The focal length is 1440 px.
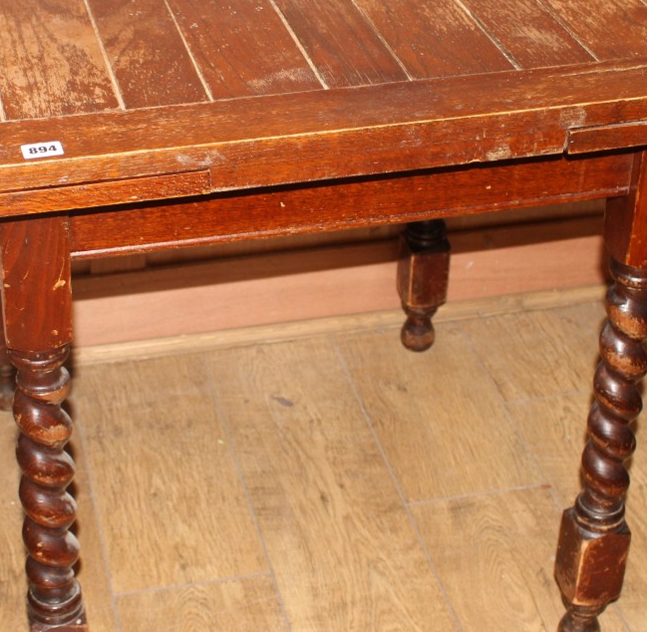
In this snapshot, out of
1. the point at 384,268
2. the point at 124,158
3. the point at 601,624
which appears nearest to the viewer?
the point at 124,158

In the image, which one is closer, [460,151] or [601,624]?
[460,151]

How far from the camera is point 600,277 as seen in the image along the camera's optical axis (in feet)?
8.49

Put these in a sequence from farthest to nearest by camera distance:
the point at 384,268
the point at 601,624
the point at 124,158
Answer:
the point at 384,268
the point at 601,624
the point at 124,158

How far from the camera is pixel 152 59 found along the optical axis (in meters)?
1.45

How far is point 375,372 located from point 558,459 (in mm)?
348

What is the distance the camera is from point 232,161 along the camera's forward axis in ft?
4.39

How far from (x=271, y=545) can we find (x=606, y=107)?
0.91 m

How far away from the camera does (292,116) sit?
4.47 ft

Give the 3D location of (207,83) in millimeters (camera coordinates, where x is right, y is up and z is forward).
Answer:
(-114, 230, 1417)

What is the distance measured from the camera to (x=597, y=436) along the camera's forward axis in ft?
5.64

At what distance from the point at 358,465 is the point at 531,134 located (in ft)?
2.98

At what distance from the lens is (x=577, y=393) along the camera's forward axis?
92.8 inches

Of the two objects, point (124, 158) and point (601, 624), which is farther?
point (601, 624)

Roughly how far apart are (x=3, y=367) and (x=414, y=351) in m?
0.68

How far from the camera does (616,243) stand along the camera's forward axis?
159cm

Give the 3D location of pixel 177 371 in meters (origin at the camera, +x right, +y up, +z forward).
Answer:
(-0.24, -0.09, 2.38)

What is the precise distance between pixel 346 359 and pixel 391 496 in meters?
0.34

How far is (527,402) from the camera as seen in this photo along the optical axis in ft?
7.67

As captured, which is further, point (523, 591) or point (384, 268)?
point (384, 268)

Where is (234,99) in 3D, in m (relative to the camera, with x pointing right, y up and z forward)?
(-0.09, 0.21, 1.39)

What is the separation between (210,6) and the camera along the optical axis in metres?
1.55

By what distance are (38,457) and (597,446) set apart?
26.1 inches
